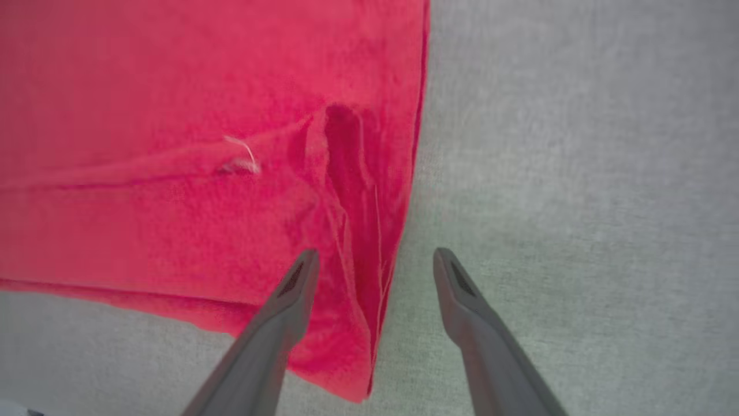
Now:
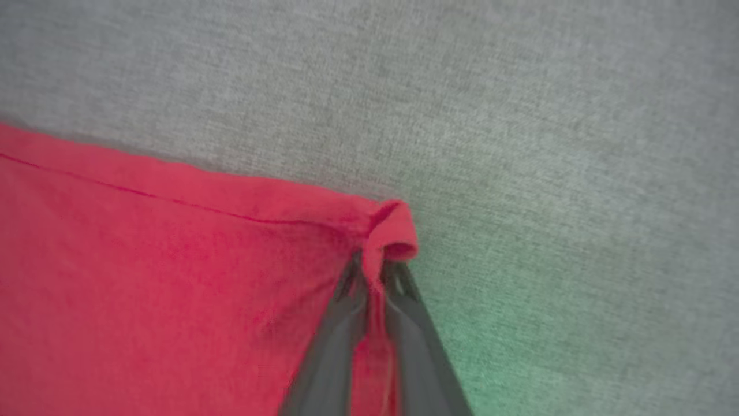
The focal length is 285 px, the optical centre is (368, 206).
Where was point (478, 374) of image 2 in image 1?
[482, 43]
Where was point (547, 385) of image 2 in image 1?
[538, 45]
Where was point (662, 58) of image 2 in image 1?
out of view
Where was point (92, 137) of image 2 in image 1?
out of view
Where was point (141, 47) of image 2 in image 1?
out of view
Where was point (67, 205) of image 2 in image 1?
out of view
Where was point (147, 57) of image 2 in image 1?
out of view
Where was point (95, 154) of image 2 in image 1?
out of view
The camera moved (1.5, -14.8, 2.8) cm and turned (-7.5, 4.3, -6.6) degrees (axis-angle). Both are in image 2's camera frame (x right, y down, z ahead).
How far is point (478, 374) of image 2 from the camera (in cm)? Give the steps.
In image 1: (482, 43)
Lens distortion: small
Corrected for the turn = (482, 43) rotated by (7.5, -4.3, 6.6) degrees = (487, 10)
Parallax in y = 10 - 374 = -364 px
Pixels from centre = 10 - 206 = -196 px
Depth = (focal length * move down - pixels from centre * move ahead) / parallax = (285 * (-14.8) - (-196) * 2.8) / (-364) = (-4218 - (-548.8)) / (-364) = -3669.2 / (-364) = 10.1 cm
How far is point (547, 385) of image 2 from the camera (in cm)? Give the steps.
In image 1: (538, 45)
Lens distortion: small
Corrected for the turn = (538, 45) rotated by (7.5, -4.3, 6.6) degrees = (542, 22)
Parallax in y = 22 - 385 = -363 px
Pixels from centre = 22 - 206 = -184 px
Depth = (focal length * move down - pixels from centre * move ahead) / parallax = (285 * (-14.8) - (-184) * 2.8) / (-363) = (-4218 - (-515.2)) / (-363) = -3702.8 / (-363) = 10.2 cm
